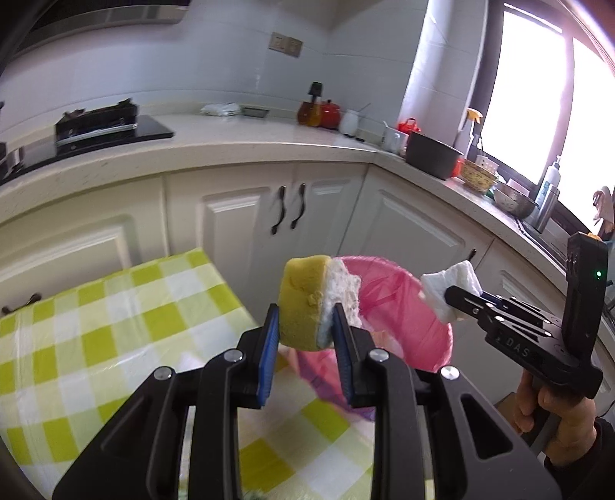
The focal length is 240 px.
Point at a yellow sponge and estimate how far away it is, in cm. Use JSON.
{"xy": [302, 285], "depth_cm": 11.8}
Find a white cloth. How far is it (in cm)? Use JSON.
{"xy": [460, 275], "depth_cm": 19.2}
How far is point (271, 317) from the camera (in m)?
0.11
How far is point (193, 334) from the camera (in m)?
0.28
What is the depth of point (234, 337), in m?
0.30
